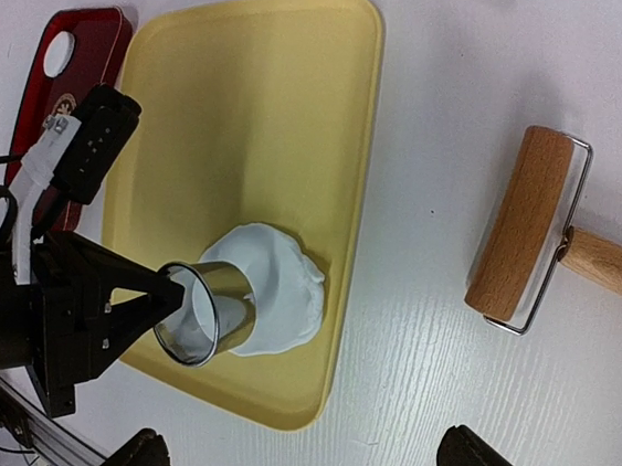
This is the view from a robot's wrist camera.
(1) relative position of the tray at pixel [293, 136] wrt fingertips in gripper coords
Measure in millimetres. Number only. Use signs: + is right and down and forward.
Solution: -11, -52, 190
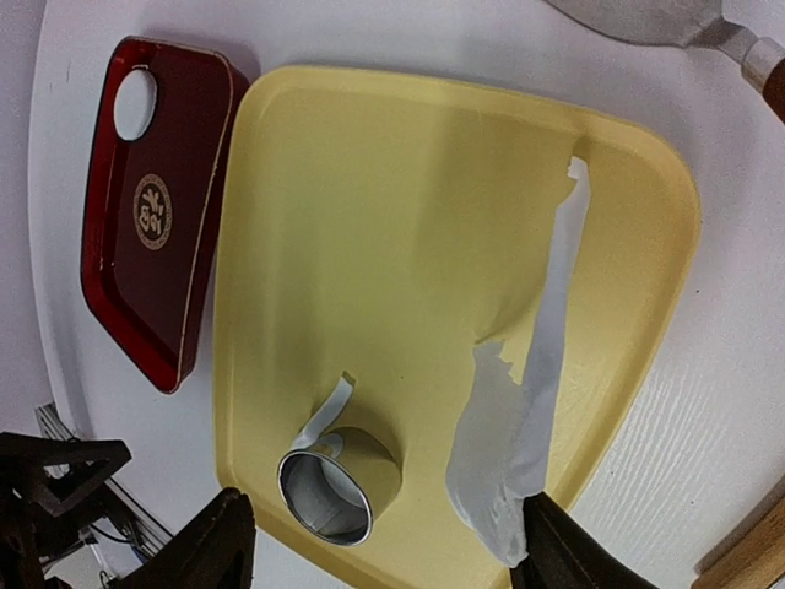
(2) relative position of the dumpling wrapper wrt fingertips in gripper coords
Measure in millimetres. Number only. Use signs: + is right and down and forward.
Solution: -182, -100, 226
